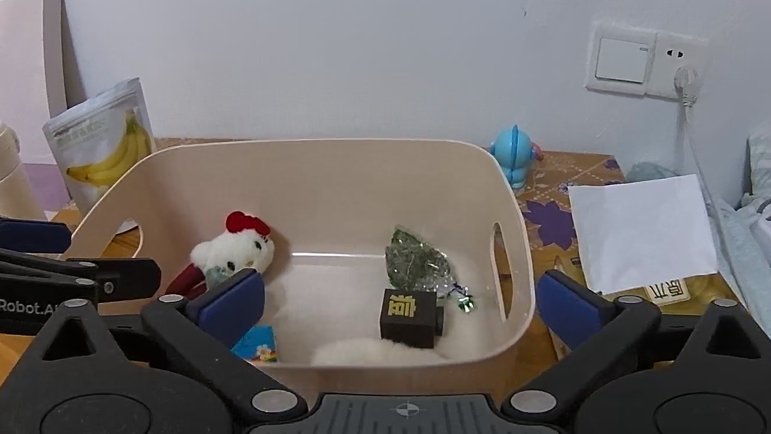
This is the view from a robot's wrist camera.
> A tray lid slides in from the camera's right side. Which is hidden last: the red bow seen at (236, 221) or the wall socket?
the red bow
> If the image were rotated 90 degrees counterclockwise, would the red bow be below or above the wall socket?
below
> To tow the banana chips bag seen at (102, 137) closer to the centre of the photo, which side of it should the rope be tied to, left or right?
right
